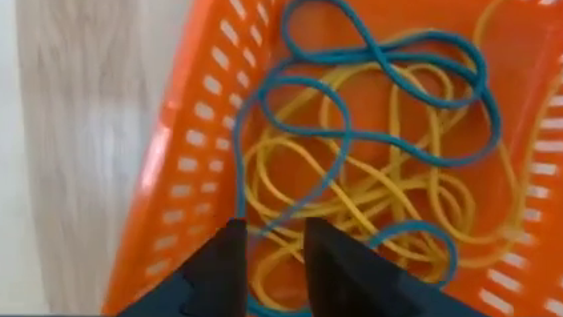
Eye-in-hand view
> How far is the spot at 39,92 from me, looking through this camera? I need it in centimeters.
14.9 cm
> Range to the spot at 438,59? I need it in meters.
0.143 m
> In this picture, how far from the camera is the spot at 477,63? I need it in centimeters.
14.2 cm
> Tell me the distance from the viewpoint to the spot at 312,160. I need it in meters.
0.142 m
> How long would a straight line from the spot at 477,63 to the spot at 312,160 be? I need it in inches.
2.4 in
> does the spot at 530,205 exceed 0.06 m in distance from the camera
yes
